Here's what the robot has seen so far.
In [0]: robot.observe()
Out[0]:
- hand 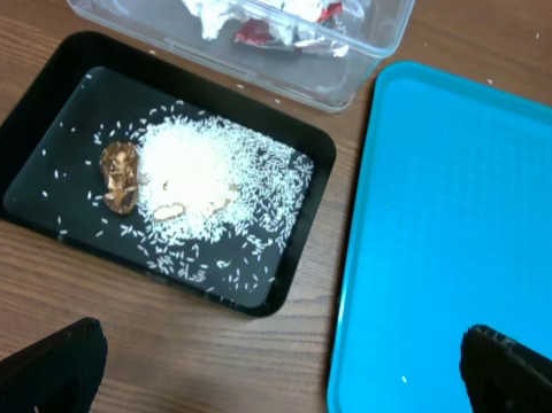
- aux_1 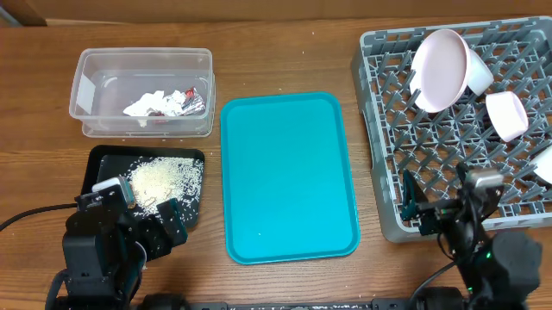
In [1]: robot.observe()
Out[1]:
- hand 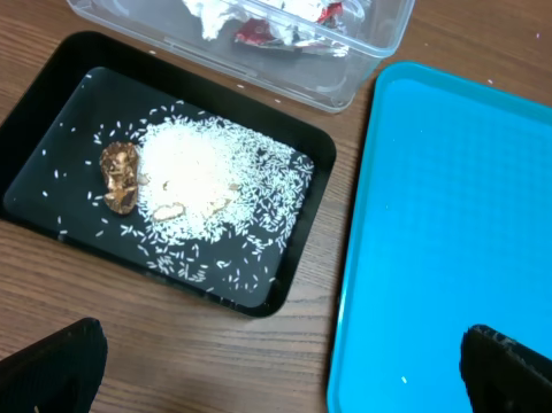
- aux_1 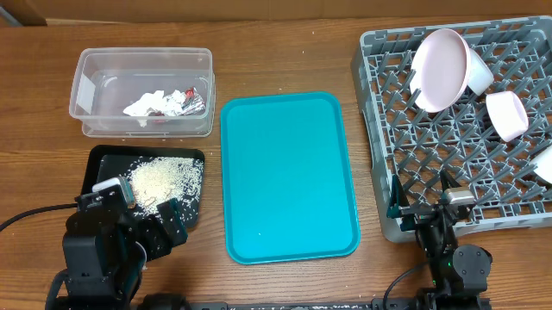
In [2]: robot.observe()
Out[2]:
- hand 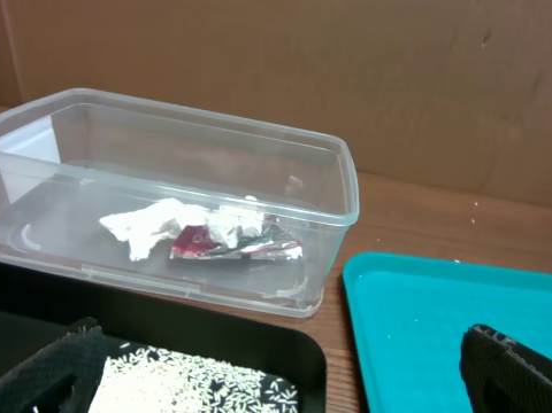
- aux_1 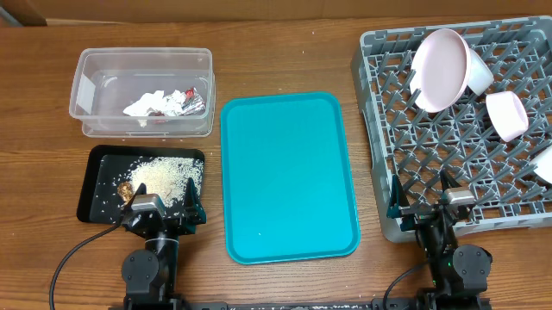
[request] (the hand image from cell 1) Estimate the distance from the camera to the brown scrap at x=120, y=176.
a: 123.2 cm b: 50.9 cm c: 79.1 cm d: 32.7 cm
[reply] d: 32.7 cm
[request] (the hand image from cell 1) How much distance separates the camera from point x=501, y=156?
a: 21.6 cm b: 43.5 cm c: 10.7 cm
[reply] b: 43.5 cm
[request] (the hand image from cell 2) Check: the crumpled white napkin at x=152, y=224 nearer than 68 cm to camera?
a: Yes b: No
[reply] a: Yes
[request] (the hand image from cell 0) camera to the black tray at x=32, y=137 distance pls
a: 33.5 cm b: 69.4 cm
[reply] a: 33.5 cm
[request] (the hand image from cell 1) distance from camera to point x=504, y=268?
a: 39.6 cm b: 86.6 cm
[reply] a: 39.6 cm
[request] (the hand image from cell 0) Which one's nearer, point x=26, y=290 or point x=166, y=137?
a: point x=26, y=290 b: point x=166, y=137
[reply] a: point x=26, y=290
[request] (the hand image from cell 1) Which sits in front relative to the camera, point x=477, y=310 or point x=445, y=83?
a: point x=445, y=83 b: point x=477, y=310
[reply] b: point x=477, y=310
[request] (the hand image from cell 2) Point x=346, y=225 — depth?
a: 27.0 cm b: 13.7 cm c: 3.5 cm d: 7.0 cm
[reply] a: 27.0 cm
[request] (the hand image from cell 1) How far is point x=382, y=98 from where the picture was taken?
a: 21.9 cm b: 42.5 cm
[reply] b: 42.5 cm
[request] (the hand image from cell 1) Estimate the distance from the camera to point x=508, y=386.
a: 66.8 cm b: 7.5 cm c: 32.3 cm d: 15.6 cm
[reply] b: 7.5 cm
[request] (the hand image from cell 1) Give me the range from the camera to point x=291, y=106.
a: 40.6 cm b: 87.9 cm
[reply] a: 40.6 cm
